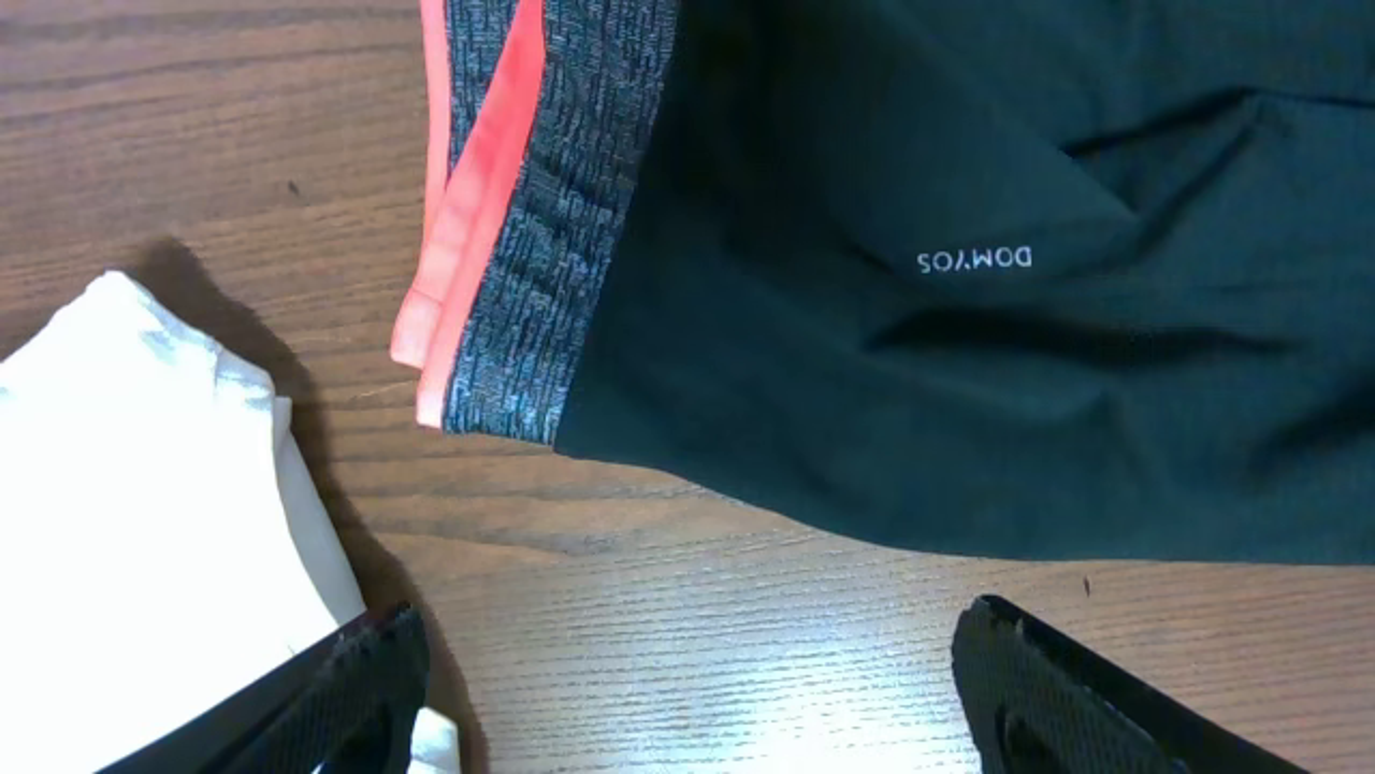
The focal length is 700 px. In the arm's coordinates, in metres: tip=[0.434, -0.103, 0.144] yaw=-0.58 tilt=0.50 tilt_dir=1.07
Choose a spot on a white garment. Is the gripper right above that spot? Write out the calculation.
White garment: pixel (179, 581)
Where the gripper would land: (707, 500)
Error right in the picture ~ -0.164 m
Error up in the picture ~ -0.024 m
Picture right, in the arm's axes = (cos(yaw), sin(yaw)) = (cos(-0.58), sin(-0.58)) = (0.836, -0.548)
Picture up, in the arm's axes = (-sin(yaw), cos(yaw)) = (0.548, 0.836)
Move = error right * picture right + error up * picture up = -0.164 * (0.836, -0.548) + (-0.024) * (0.548, 0.836) = (-0.150, 0.070) m
Goal = tip + move = (0.434, -0.103) + (-0.150, 0.070) = (0.284, -0.033) m
Length of the move = sqrt((-0.150)**2 + 0.070**2) = 0.166 m
Lined up (within 0.02 m)? 0.166 >= 0.02, so no
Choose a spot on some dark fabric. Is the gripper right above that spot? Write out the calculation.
Dark fabric: pixel (518, 319)
Where the gripper would land: (707, 500)
Error right in the picture ~ -0.060 m
Error up in the picture ~ 0.060 m
Picture right, in the arm's axes = (cos(yaw), sin(yaw)) = (cos(-0.58), sin(-0.58)) = (0.836, -0.548)
Picture up, in the arm's axes = (-sin(yaw), cos(yaw)) = (0.548, 0.836)
Move = error right * picture right + error up * picture up = -0.060 * (0.836, -0.548) + 0.060 * (0.548, 0.836) = (-0.017, 0.083) m
Goal = tip + move = (0.434, -0.103) + (-0.017, 0.083) = (0.417, -0.020) m
Length of the move = sqrt((-0.017)**2 + 0.083**2) = 0.085 m
Lined up (within 0.02 m)? 0.085 >= 0.02, so no
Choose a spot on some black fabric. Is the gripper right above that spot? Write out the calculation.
Black fabric: pixel (985, 319)
Where the gripper would land: (707, 500)
Error right in the picture ~ 0.094 m
Error up in the picture ~ 0.064 m
Picture right, in the arm's axes = (cos(yaw), sin(yaw)) = (cos(-0.58), sin(-0.58)) = (0.836, -0.548)
Picture up, in the arm's axes = (-sin(yaw), cos(yaw)) = (0.548, 0.836)
Move = error right * picture right + error up * picture up = 0.094 * (0.836, -0.548) + 0.064 * (0.548, 0.836) = (0.114, 0.002) m
Goal = tip + move = (0.434, -0.103) + (0.114, 0.002) = (0.548, -0.101) m
Length of the move = sqrt(0.114**2 + 0.002**2) = 0.114 m
Lined up (within 0.02 m)? 0.114 >= 0.02, so no
